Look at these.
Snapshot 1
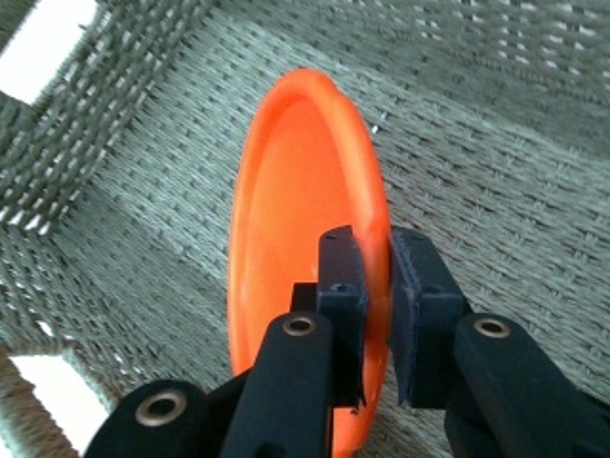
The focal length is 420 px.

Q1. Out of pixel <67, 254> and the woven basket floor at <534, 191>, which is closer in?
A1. the woven basket floor at <534, 191>

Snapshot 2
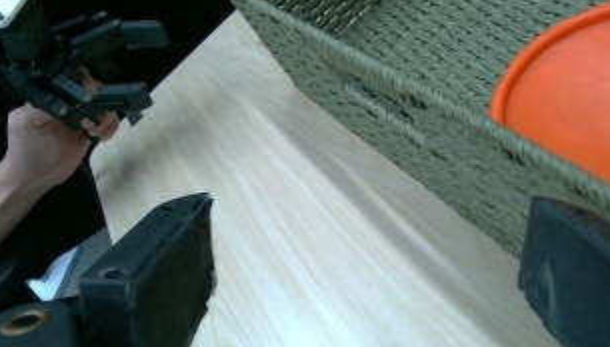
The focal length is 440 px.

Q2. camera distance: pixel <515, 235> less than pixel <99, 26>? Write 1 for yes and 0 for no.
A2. 1

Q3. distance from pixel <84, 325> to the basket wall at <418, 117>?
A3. about 16.4 centimetres

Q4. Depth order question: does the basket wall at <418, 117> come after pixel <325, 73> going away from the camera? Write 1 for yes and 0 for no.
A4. 0

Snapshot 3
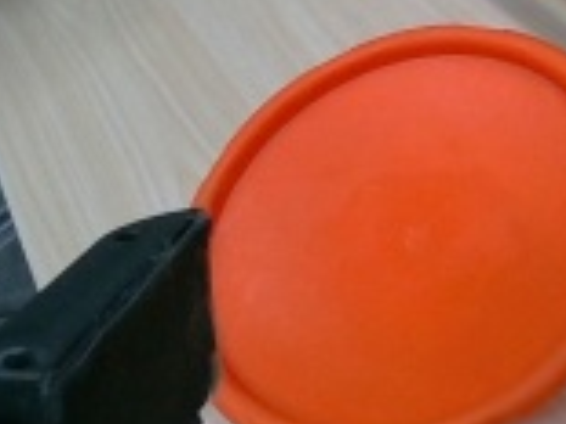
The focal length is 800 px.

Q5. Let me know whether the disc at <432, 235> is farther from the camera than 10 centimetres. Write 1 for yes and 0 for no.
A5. 1

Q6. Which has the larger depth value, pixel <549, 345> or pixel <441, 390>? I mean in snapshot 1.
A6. pixel <549, 345>

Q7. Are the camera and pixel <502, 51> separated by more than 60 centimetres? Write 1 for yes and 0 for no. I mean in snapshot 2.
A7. 0

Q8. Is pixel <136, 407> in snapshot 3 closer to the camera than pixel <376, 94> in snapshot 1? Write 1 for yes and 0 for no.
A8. 1

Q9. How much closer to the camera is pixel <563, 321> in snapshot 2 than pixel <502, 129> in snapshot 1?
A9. 13.6 centimetres

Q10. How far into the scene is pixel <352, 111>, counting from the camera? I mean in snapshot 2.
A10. about 30.3 centimetres

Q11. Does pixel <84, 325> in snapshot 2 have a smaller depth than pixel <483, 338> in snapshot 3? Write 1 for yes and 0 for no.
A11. 1

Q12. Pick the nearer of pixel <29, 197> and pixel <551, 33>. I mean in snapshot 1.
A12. pixel <551, 33>

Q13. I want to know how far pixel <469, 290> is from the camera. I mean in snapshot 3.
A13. about 22.7 centimetres

